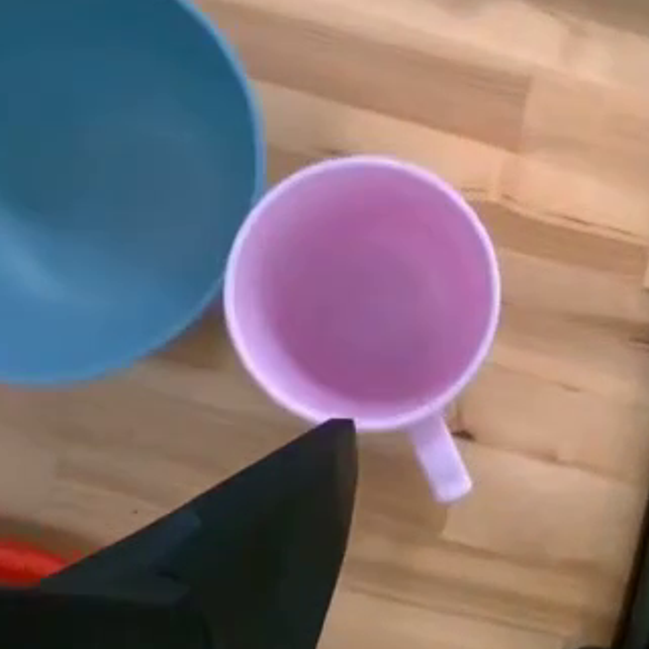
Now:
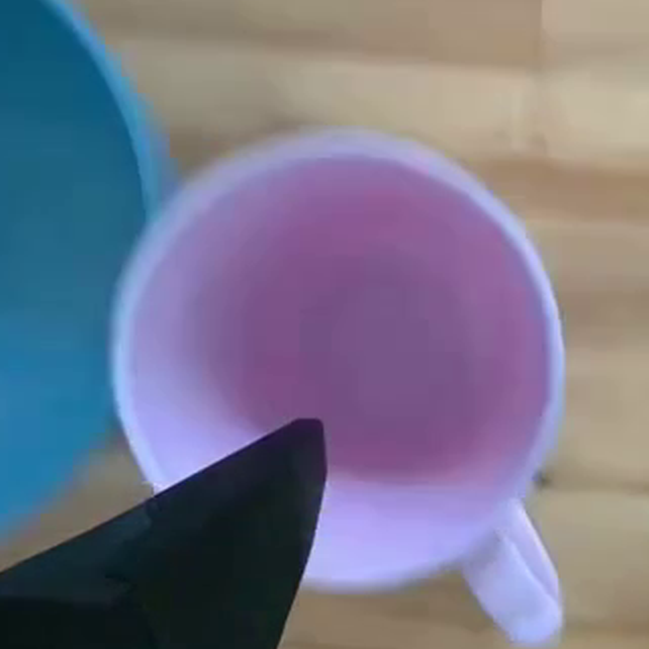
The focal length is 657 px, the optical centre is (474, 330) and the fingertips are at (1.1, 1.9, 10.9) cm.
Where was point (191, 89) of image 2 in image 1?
[279, 116]
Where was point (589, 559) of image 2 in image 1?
[493, 500]
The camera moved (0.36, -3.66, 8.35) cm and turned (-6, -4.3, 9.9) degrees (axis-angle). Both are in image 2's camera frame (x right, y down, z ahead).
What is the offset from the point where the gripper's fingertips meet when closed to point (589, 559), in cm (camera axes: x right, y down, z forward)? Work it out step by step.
Match in image 1: (493, 500)
Lens distortion: small
Without the rotation = (493, 500) rotated by (6, 4.3, -9.9) degrees = (564, 420)
Parallax in y = 420 - 559 = -139 px
Pixels from centre = 420 - 330 = 90 px
Depth = (focal length × move down - pixels from centre × move ahead) / parallax = (657 × (-3.66) - 90 × 8.35) / (-139) = (-2404.62 - 751.5) / (-139) = -3156.12 / (-139) = 22.7 cm
Right of the camera = (x - centre x) × depth / focal length = (589 - 474) × 22.7 / 657 = 4.0 cm
Down from the camera = (y - centre y) × depth / focal length = (559 - 330) × 22.7 / 657 = 7.9 cm
From the fingertips = (right, down, depth) - fingertips = (4.0, 7.9, 22.7) - (1.1, 1.9, 10.9) = (2.9, 6.0, 11.8) cm
Between the fingers? no
